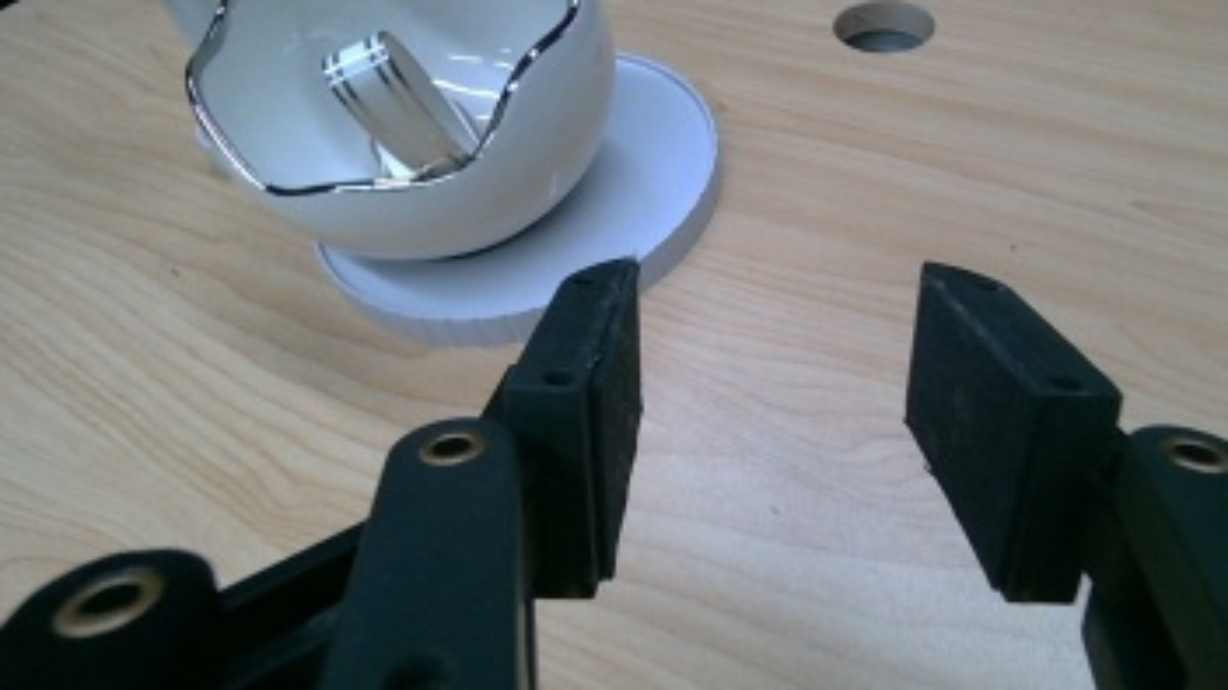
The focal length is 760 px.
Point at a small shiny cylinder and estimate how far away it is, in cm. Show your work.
Location: (397, 103)
Opposite edges: (348, 47), (454, 168)
Size in the image = √((454 - 348)² + (168 - 47)²) = 161 px
Actual size ≈ 4.4 cm
Distance from the camera = focal length × actual size / size in the image = 760 × 4.4 / 161 = 20.8 cm
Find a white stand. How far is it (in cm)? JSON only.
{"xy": [652, 176], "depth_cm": 30.1}
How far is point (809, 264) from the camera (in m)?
0.281
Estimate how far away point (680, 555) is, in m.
0.215
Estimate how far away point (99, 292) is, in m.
0.312
